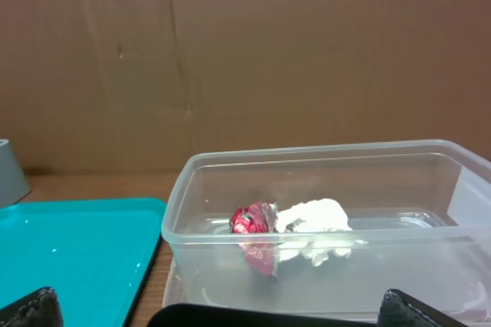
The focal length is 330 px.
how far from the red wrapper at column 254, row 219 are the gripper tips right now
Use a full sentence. Right now, the red wrapper at column 254, row 219 is 303 millimeters from the gripper tips.
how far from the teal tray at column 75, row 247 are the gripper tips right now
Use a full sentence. Right now, the teal tray at column 75, row 247 is 401 millimeters from the gripper tips.
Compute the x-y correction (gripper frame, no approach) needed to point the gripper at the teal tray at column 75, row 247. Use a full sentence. To line the gripper up with the teal tray at column 75, row 247 in its own frame, it should move 193 millimeters to the left and 191 millimeters down.
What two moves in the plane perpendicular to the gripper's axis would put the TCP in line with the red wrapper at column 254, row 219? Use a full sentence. Aligning the claw with the red wrapper at column 254, row 219 in the end effector's frame takes 41 millimeters to the right and 131 millimeters down.
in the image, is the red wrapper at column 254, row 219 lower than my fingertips No.
